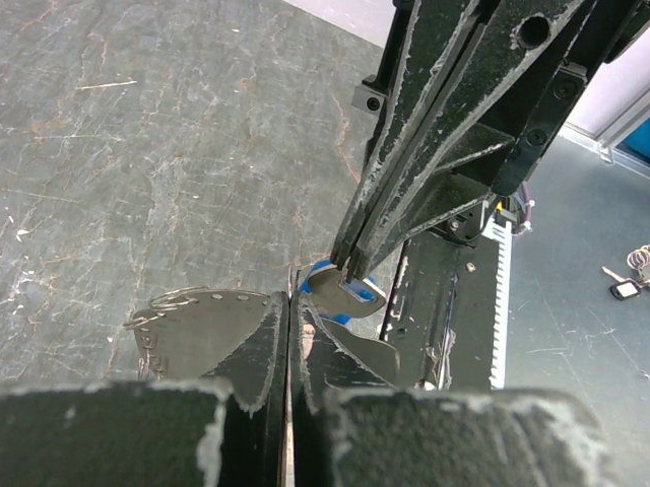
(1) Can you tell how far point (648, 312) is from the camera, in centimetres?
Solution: around 57.2 cm
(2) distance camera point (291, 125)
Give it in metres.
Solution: around 0.560 m
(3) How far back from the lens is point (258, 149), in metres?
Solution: around 0.515 m
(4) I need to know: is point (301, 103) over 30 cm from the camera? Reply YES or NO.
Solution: YES
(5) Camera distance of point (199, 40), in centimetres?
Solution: around 59.9 cm
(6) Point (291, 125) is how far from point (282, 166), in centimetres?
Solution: around 7.9 cm
